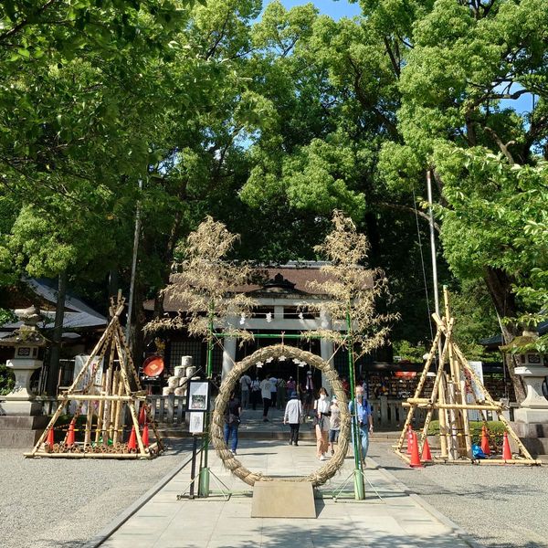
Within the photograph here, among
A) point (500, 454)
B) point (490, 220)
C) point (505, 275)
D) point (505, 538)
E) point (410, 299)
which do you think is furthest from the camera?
point (410, 299)

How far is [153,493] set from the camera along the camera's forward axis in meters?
8.66

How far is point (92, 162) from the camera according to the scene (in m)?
7.02

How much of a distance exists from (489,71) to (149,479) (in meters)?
13.6

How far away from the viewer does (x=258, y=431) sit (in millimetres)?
17281

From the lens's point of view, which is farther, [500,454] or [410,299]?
[410,299]

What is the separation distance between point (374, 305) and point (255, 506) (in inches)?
583

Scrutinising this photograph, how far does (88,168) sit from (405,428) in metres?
10.6

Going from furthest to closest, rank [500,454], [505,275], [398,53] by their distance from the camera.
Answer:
[398,53], [505,275], [500,454]

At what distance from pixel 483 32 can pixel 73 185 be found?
1280 cm

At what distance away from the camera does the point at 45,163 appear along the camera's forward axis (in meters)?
6.82

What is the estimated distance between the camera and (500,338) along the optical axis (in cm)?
2395

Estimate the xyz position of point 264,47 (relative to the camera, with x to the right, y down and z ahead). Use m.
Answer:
(-0.42, -9.89, 22.09)

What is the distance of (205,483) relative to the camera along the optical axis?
8.52 m

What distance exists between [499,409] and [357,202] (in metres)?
8.79

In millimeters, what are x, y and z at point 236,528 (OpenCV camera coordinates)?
(-502, 3369, 6688)

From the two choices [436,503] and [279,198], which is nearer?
[436,503]

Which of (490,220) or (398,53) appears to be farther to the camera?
(398,53)

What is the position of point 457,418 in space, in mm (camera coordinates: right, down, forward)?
(4829, 3817, 13312)

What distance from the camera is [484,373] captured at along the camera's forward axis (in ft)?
74.3

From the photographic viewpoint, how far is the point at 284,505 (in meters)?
7.43

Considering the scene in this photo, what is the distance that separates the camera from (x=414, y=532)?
21.4 feet

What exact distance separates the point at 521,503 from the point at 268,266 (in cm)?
1503
